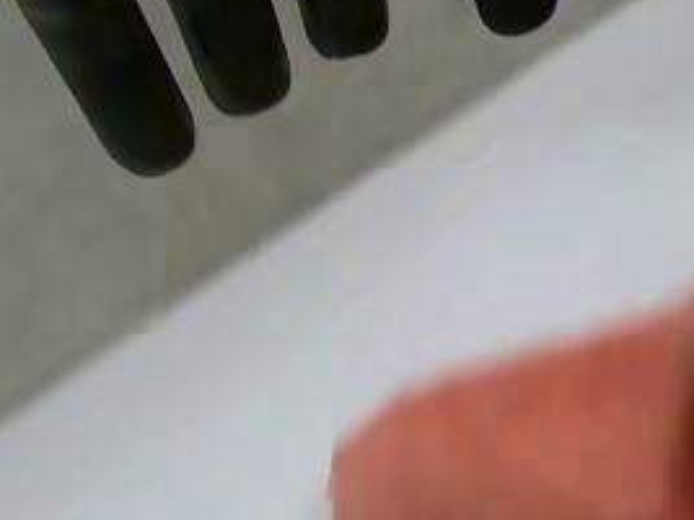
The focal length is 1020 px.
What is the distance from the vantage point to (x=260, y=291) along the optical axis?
62.1cm

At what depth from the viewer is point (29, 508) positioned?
508 millimetres

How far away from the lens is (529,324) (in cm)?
40.2

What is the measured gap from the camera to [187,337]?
0.613m

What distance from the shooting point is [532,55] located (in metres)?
0.755

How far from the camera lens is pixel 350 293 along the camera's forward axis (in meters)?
0.533

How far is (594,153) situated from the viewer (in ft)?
1.726

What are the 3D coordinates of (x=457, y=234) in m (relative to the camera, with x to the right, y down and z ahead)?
(0.058, -0.013, 0.528)

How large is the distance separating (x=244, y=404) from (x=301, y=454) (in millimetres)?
80

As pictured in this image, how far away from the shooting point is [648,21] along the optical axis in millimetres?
701

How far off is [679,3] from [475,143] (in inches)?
7.46

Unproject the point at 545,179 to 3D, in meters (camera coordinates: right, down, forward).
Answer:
(0.105, -0.042, 0.528)

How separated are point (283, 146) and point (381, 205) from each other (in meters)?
0.097

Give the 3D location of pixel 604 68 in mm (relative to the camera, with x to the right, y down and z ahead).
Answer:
(169, -126, 654)

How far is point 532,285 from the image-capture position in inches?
16.93

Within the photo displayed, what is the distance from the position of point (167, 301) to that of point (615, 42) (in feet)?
1.154

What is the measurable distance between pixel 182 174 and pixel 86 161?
0.058m

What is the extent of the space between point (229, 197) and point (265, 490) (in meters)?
0.325
